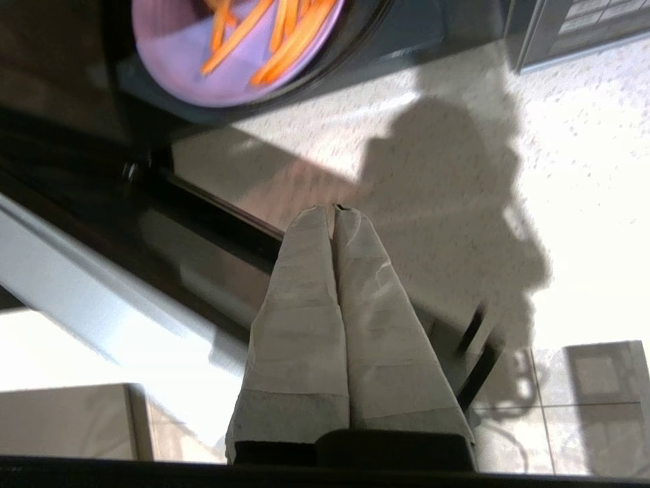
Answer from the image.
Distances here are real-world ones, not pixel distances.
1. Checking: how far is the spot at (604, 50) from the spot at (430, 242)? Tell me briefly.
19.1 centimetres
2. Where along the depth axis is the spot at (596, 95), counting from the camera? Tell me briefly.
34.6 centimetres, roughly.
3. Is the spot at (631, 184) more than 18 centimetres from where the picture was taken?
Yes
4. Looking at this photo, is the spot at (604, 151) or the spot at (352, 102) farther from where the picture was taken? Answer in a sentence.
The spot at (352, 102) is farther.
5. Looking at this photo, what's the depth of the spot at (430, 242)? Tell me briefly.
Maybe 38.5 centimetres.
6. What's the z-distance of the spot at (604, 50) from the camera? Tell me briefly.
Around 34.3 centimetres.
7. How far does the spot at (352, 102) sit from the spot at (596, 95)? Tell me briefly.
Looks like 18.9 centimetres.
